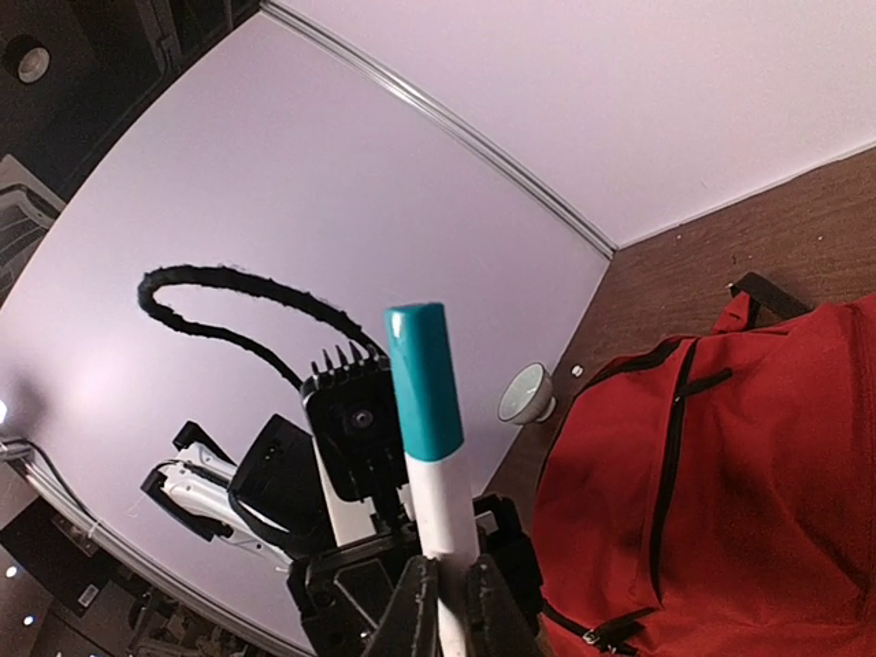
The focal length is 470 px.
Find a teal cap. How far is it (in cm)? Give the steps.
Position in the image: (420, 363)
Opposite edges: (412, 305), (436, 460)
Size in pixels = sqrt((436 - 412)**2 + (460 - 305)**2) = 157 px
Real size ~ 3.1 cm
Distance from the camera = focal length * real size / size in pixels = 470 * 3.1 / 157 = 9.3 cm
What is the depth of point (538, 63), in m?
0.649
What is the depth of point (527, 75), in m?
0.687
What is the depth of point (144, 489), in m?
0.369
